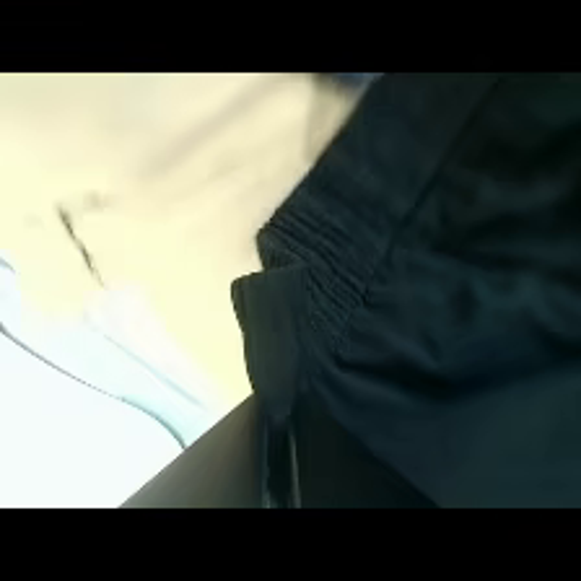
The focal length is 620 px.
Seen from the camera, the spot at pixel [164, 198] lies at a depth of 0.29 m.
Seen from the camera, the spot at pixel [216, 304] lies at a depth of 0.31 m.
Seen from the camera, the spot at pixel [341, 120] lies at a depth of 0.28 m.
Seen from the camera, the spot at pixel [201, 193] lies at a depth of 0.29 m.
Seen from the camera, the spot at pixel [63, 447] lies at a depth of 0.38 m.
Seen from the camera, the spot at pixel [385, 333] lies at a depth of 0.32 m.
